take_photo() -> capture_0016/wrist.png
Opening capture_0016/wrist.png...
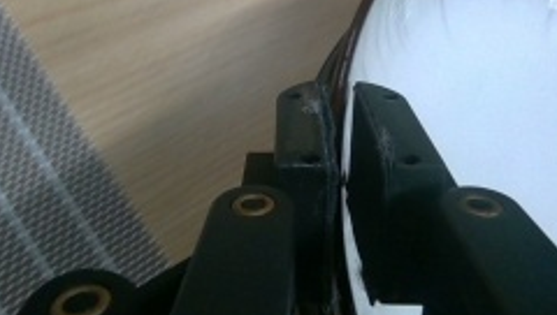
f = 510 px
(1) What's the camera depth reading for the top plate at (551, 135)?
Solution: 18.8 centimetres, roughly.
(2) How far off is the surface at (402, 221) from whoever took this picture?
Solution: 8.0 centimetres or so.
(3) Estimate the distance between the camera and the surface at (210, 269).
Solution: The depth is 6.2 centimetres.
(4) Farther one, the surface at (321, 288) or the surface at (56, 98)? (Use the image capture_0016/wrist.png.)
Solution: The farther one is the surface at (56, 98).
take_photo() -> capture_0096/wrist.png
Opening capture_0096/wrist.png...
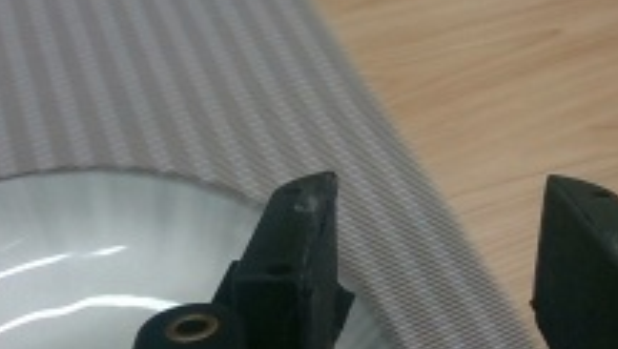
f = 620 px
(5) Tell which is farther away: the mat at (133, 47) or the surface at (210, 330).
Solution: The mat at (133, 47) is the more distant one.
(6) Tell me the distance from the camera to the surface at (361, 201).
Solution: Roughly 22.9 centimetres.
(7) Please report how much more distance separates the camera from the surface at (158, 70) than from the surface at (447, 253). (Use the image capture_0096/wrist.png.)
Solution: Close to 5.1 centimetres.
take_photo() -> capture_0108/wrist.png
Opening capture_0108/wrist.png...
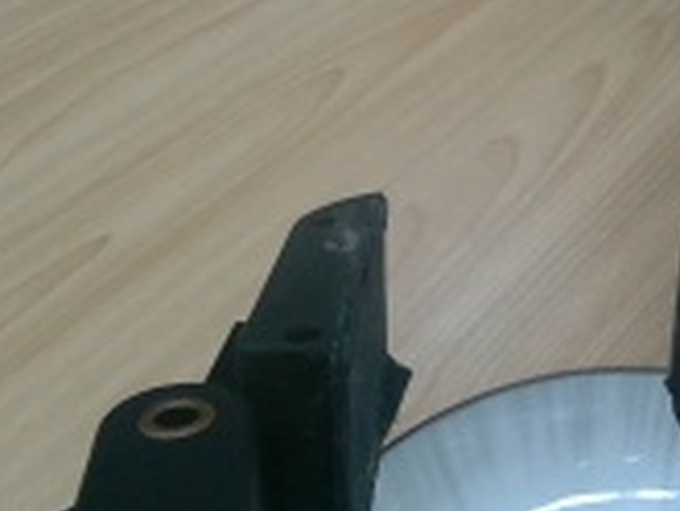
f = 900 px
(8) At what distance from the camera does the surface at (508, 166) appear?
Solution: Depth: 28.7 centimetres.
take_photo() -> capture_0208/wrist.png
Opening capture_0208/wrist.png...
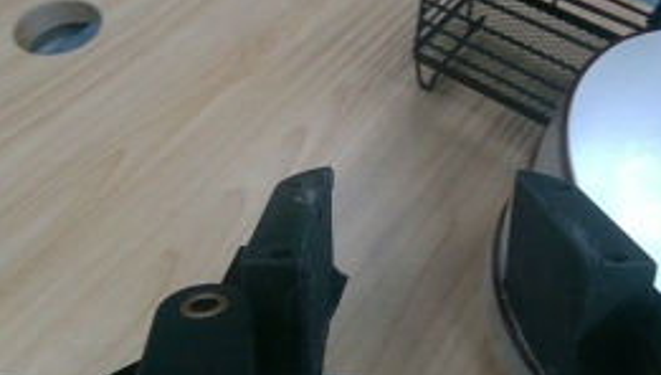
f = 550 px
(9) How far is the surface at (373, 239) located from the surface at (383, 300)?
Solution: Around 3.1 centimetres, point to point.
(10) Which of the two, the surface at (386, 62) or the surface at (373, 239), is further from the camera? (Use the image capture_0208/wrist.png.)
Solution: The surface at (386, 62), I'd say.
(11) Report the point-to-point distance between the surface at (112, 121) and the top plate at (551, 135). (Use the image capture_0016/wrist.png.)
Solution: Roughly 15.7 centimetres in a straight line.
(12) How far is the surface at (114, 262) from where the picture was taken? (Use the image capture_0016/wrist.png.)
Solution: About 13.3 centimetres.
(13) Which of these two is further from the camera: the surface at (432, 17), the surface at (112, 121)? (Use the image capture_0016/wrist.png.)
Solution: Probably the surface at (432, 17).
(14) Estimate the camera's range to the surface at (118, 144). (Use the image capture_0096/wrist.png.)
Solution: Maybe 24.3 centimetres.
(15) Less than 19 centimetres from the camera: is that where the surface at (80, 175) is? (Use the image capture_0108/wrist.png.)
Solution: No
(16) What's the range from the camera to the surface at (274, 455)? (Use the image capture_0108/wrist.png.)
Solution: Around 7.8 centimetres.
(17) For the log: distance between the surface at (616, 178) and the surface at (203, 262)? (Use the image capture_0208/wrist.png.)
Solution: Just about 17.2 centimetres.
